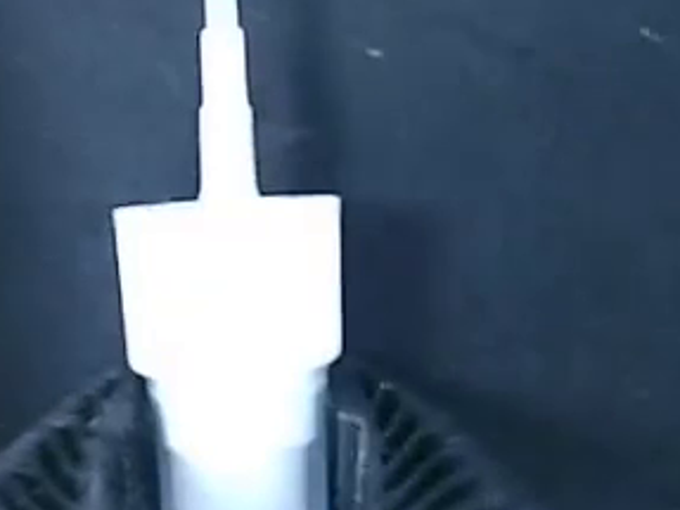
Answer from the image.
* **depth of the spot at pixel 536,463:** 13 cm.
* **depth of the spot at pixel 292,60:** 12 cm.
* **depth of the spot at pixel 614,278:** 12 cm.
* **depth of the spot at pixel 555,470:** 13 cm.
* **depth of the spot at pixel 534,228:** 12 cm.
